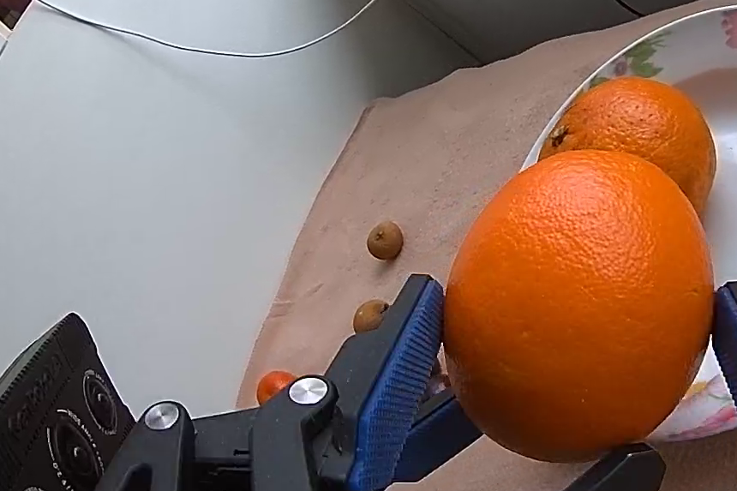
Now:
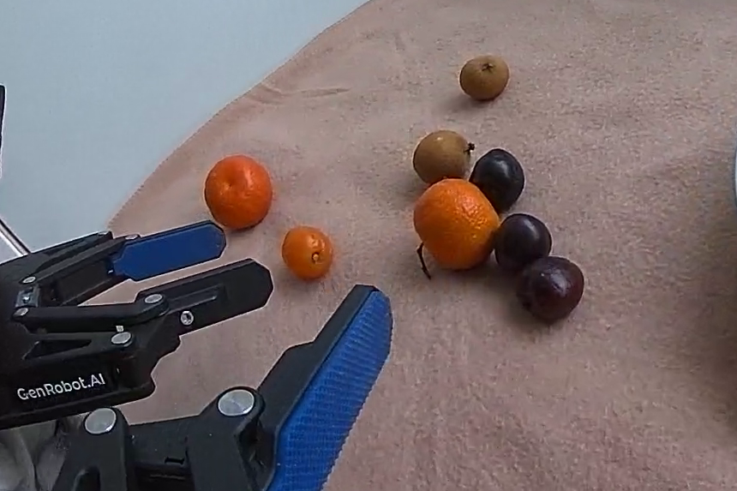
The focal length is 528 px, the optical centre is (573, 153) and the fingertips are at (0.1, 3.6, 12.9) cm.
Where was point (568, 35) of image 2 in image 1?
[433, 169]
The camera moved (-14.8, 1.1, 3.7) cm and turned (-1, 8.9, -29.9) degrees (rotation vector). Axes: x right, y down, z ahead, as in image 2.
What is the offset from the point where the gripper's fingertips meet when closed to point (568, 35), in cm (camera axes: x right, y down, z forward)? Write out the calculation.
Match in image 1: (433, 169)
Lens distortion: small
With the camera's turn undone = (433, 169) rotated by (1, -8.9, 29.9) degrees = (358, 63)
Parallax in x = 358 - 568 = -210 px
Pixels from centre = 358 - 573 = -215 px
Depth = (focal length * move right - pixels from centre * move ahead) / parallax = (528 * (-14.8) - (-215) * 3.7) / (-210) = (-7814.4 - (-795.5)) / (-210) = -7018.9 / (-210) = 33.4 cm
Right of the camera = (x - centre x) * depth / focal length = (568 - 573) * 33.4 / 528 = -0.3 cm
Down from the camera = (y - centre y) * depth / focal length = (35 - 153) * 33.4 / 528 = -7.5 cm
From the fingertips = (right, down, depth) - fingertips = (-0.3, -7.5, 33.4) - (0.1, 3.6, 12.9) = (-0.4, -11.1, 20.5) cm
Is that point where the fingertips would close? no
